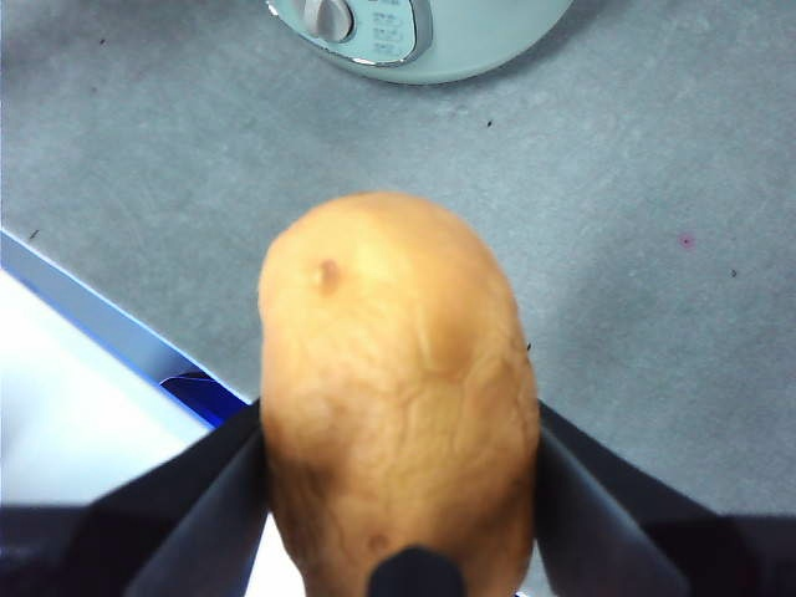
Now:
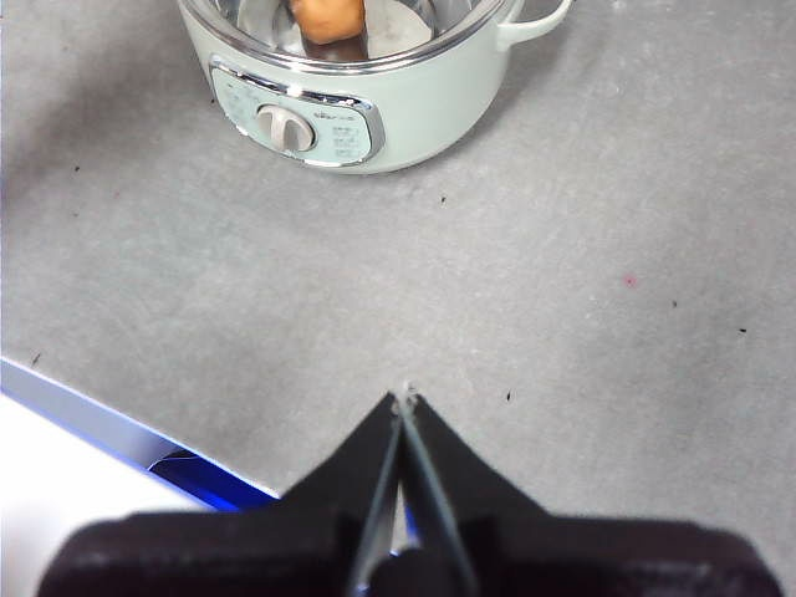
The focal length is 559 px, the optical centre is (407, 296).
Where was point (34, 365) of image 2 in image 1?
[31, 240]
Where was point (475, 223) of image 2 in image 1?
[521, 154]
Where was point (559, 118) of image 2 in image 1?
[634, 50]
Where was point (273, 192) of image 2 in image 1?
[304, 92]
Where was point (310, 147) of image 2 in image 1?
[347, 37]
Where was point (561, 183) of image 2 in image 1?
[626, 122]
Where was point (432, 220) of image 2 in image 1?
[473, 145]
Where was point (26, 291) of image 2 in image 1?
[33, 163]
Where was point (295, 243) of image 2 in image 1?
[320, 150]
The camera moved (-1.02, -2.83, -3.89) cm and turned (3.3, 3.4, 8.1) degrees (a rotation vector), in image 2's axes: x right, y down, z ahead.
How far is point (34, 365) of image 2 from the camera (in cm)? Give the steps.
Same point in image 1: (31, 240)
Lens distortion: small
Corrected for the turn = (31, 240) rotated by (-3.3, -3.4, -8.1) degrees = (-21, 329)
Parallax in x = -21 - 34 = -55 px
Pixels from centre = -21 - 407 = -428 px
Depth = (focal length · move right - pixels from centre · move ahead) / parallax = (559 · (-1.02) - (-428) · (-3.89)) / (-55) = (-570.18 - 1664.92) / (-55) = -2235.1 / (-55) = 40.6 cm
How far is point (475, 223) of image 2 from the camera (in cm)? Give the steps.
Same point in image 1: (521, 154)
Lens distortion: small
Corrected for the turn = (521, 154) rotated by (-3.3, -3.4, -8.1) degrees = (467, 177)
Parallax in y = 177 - 223 = -46 px
Pixels from centre = 177 - 296 = -119 px
Depth = (focal length · move down - pixels from centre · move ahead) / parallax = (559 · (-2.83) - (-119) · (-3.89)) / (-46) = (-1581.97 - 462.91) / (-46) = -2044.88 / (-46) = 44.5 cm
